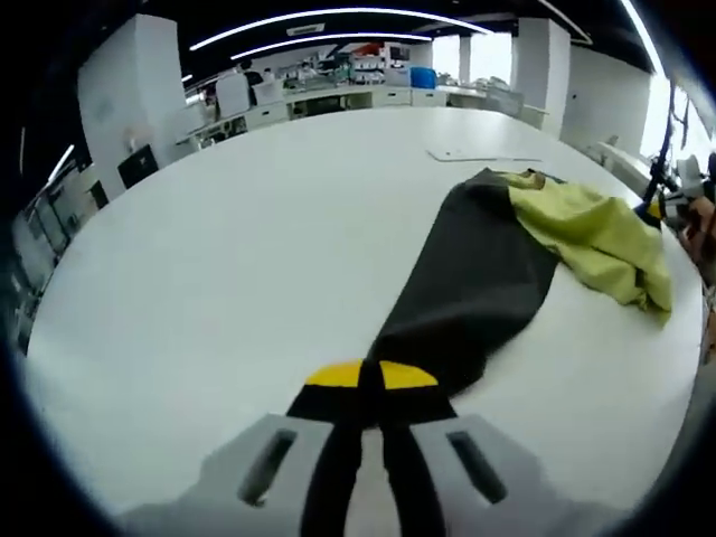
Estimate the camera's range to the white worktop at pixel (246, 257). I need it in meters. 0.224
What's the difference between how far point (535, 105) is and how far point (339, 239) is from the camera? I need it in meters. 2.328
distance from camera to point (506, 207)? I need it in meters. 0.238
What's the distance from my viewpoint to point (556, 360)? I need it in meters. 0.123
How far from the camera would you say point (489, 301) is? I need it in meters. 0.153
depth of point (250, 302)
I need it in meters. 0.183
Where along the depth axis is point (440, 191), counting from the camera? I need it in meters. 0.287
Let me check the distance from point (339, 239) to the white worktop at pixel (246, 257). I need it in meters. 0.100
